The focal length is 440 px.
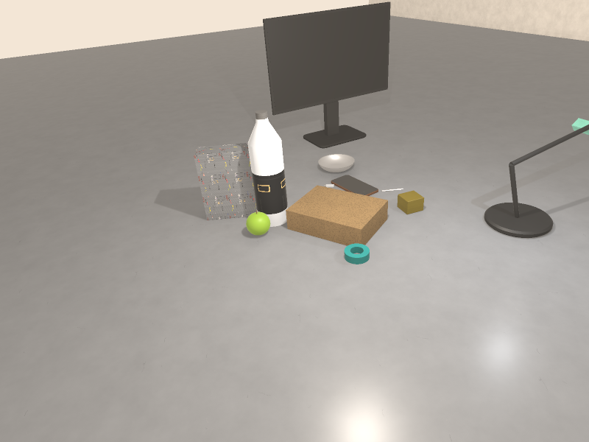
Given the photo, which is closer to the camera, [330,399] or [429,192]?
[330,399]

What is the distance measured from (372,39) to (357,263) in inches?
40.71

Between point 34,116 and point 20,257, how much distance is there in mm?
1596

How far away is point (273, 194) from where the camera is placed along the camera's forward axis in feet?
3.81

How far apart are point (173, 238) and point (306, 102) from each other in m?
0.77

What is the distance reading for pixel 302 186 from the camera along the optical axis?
1.41m

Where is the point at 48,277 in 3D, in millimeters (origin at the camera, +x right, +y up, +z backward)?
(-611, -140, -1083)

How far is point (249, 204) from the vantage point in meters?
1.25

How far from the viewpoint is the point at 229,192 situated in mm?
1228

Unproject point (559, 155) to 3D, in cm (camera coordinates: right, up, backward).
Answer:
(89.2, 22.0, -146.8)

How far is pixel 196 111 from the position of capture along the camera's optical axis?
7.451 feet

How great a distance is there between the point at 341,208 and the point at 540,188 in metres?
0.62

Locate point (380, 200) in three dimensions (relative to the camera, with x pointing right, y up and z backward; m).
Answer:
(0.231, 0.056, -1.170)

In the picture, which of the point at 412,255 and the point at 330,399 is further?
the point at 412,255

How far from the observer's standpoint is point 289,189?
4.600ft

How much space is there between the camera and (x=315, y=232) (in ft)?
3.74

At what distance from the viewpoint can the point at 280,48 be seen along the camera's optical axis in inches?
59.73

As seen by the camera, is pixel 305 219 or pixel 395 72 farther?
pixel 395 72

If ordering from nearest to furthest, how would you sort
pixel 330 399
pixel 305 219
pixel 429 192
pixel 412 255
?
1. pixel 330 399
2. pixel 412 255
3. pixel 305 219
4. pixel 429 192

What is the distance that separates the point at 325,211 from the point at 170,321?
1.553ft

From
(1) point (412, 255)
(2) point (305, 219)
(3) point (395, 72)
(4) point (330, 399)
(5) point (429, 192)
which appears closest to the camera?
(4) point (330, 399)

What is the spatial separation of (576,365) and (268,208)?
0.76m

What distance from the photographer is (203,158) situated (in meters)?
1.17
